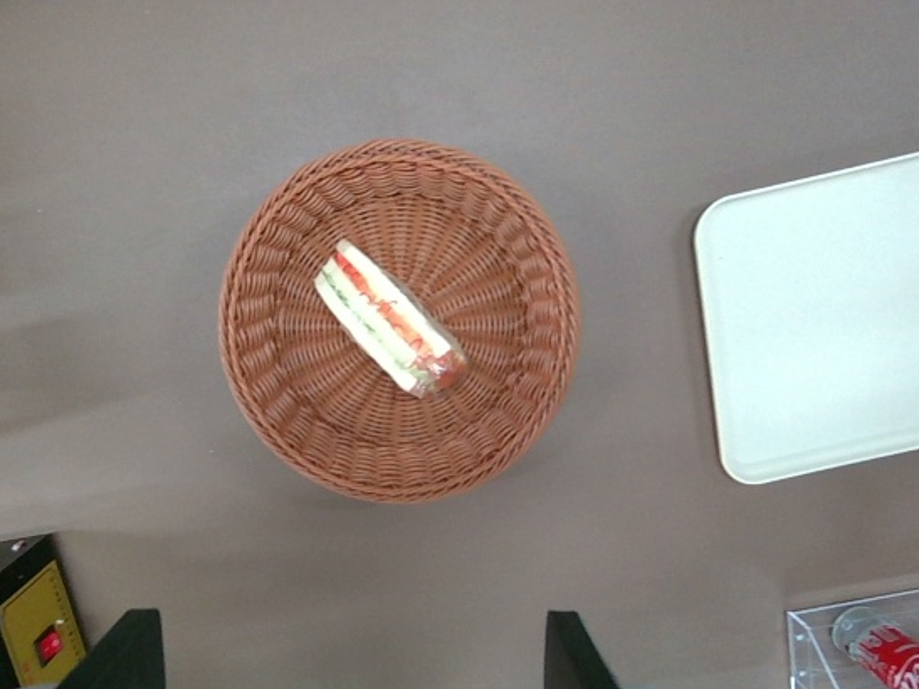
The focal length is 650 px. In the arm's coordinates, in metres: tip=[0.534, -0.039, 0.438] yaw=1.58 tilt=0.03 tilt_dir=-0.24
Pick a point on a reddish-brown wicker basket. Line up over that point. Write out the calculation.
Reddish-brown wicker basket: at (430, 210)
Going straight down, the gripper lands at: (394, 379)
Offset right in the image ≈ 0.033 m
Offset up in the image ≈ 0.144 m
Image right, in the arm's axes = (cos(yaw), sin(yaw)) = (cos(1.58), sin(1.58)) = (-0.009, 1.000)
Image up, in the arm's axes = (-sin(yaw), cos(yaw)) = (-1.000, -0.009)
Move = offset right · image right + offset up · image up = 0.033 · (-0.009, 1.000) + 0.144 · (-1.000, -0.009) = (-0.144, 0.032) m
Target = tip + move = (0.534, -0.039) + (-0.144, 0.032) = (0.390, -0.007) m
Distance to move = √((-0.144)² + 0.032²) = 0.148 m
Lined up before moving (within 0.02 m)? 0.148 ≥ 0.02, so no
